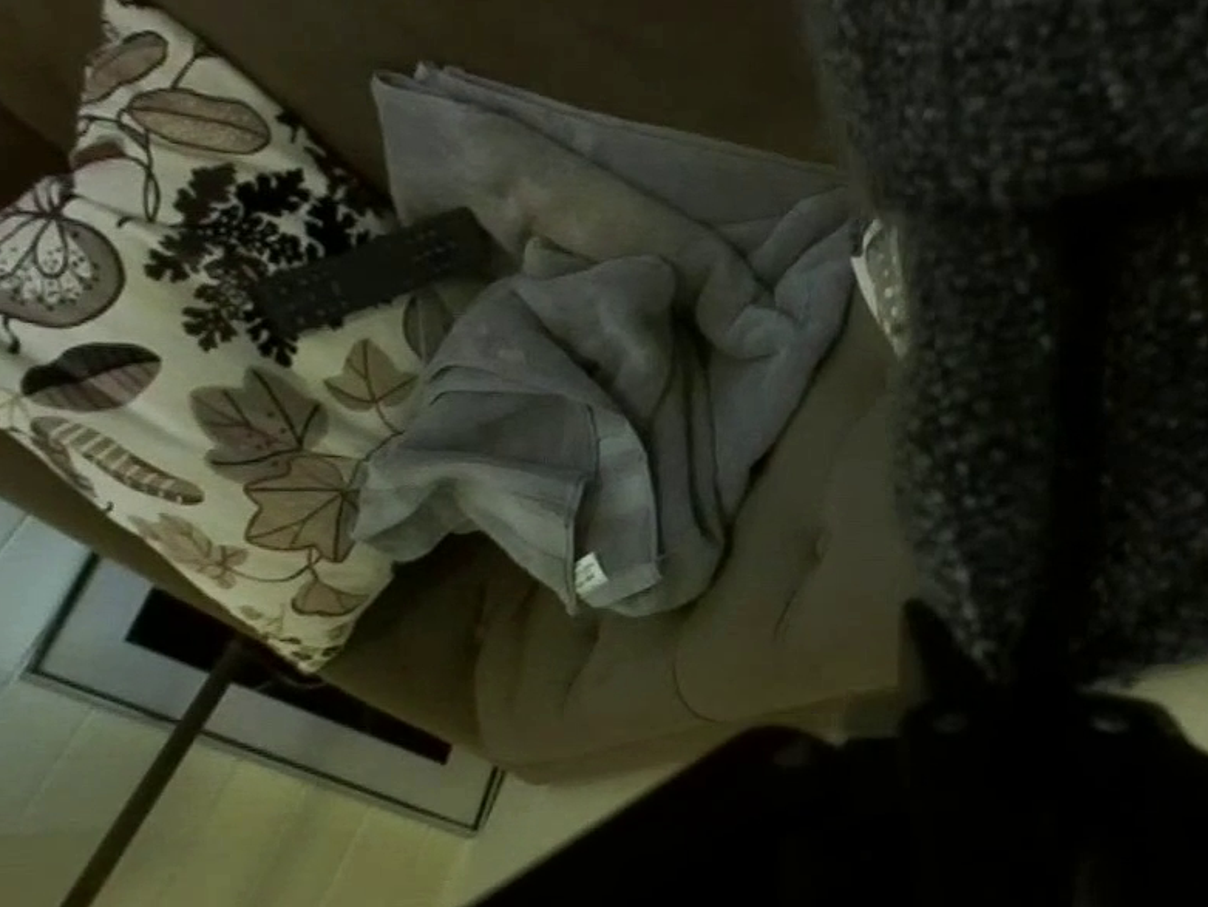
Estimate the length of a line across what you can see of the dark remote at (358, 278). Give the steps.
Actual span ≈ 17.9 cm
Opposite edges: (257, 310), (491, 237)
Span in pixels = sqrt((491 - 257)^2 + (310 - 237)^2) = 245 px
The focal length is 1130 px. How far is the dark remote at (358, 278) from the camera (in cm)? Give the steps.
Distance = focal length * actual span / span in pixels = 1130 * 17.9 / 245 = 82.6 cm
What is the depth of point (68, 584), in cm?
121.6
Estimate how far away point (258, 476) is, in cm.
87.2
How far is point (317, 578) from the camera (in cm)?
95.2
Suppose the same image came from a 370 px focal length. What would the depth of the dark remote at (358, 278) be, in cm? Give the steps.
Distance = focal length * actual span / span in pixels = 370 * 17.9 / 245 = 27.0 cm
